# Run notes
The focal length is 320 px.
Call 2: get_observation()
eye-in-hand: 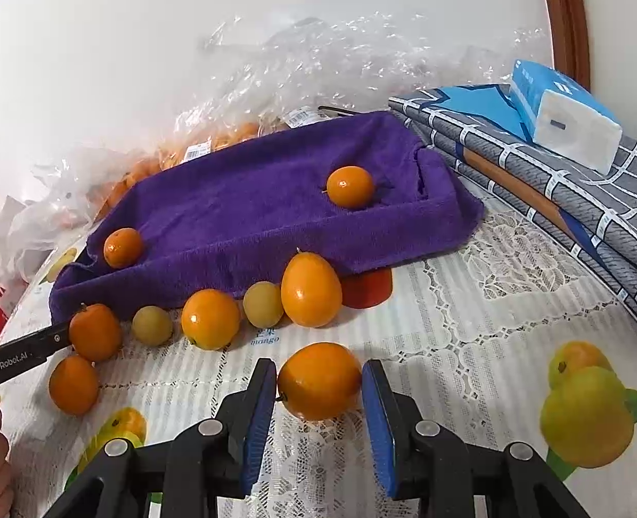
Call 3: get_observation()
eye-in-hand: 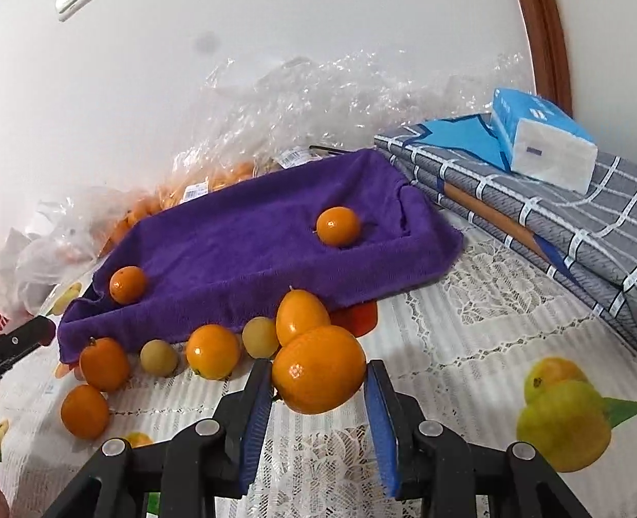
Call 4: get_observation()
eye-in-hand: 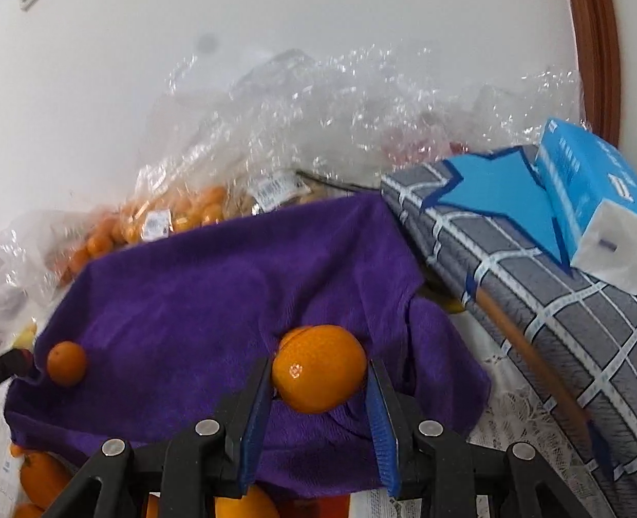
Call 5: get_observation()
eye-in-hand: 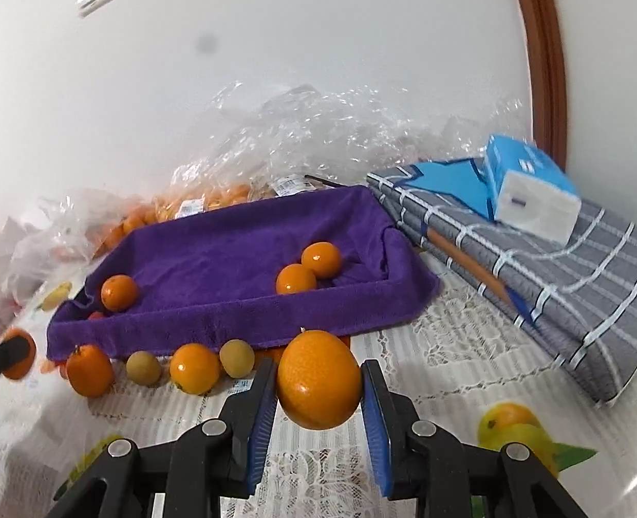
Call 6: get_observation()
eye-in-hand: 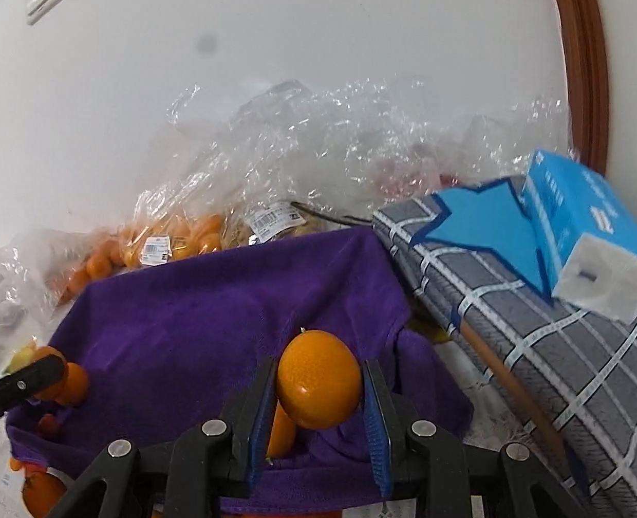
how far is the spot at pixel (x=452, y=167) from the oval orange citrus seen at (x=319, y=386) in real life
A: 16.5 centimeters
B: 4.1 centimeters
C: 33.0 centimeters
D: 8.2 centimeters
C
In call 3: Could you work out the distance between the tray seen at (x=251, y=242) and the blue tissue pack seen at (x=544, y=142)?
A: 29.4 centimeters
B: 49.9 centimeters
A
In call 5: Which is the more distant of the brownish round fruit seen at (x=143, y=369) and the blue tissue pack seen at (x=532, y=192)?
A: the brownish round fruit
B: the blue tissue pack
B
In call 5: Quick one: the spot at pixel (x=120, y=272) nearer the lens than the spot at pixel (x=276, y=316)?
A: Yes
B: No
B
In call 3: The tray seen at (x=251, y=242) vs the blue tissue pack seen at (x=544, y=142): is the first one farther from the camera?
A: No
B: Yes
B
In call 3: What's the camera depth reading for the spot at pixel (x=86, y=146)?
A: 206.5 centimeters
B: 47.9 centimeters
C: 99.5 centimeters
B
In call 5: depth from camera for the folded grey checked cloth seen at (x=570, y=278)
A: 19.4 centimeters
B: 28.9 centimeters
A
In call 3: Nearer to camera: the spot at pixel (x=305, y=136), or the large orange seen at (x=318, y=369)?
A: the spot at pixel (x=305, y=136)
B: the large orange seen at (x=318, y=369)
B
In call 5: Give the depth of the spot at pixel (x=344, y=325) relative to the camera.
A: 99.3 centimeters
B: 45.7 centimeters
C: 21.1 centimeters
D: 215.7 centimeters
C
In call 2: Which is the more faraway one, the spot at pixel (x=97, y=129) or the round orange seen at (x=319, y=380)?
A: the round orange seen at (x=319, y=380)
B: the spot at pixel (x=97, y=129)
B
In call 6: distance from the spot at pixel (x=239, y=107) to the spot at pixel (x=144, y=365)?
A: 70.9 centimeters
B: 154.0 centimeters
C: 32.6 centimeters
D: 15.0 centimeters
C
